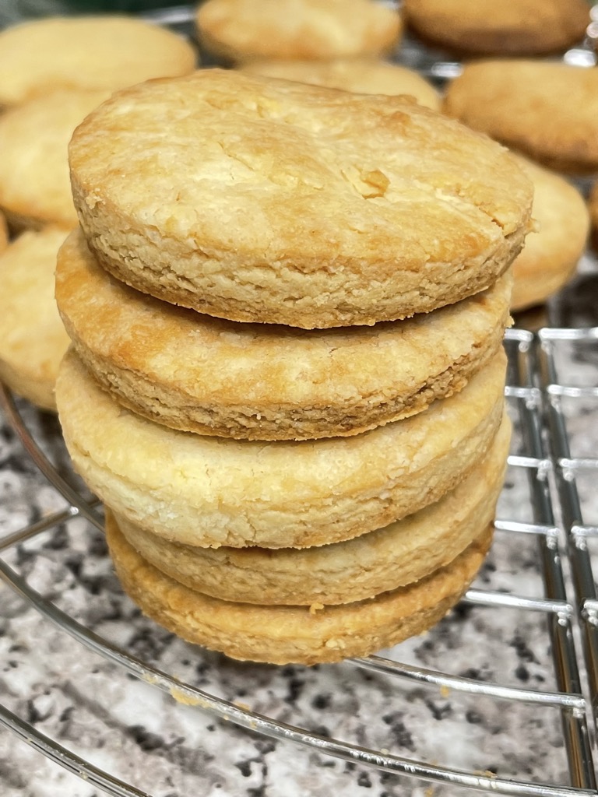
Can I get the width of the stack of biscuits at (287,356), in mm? 67 mm
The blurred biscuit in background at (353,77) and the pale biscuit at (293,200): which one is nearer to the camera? the pale biscuit
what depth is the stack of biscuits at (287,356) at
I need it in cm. 18.5 cm
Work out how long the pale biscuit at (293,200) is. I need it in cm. 6.7 cm
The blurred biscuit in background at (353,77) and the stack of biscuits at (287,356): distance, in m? 0.181 m
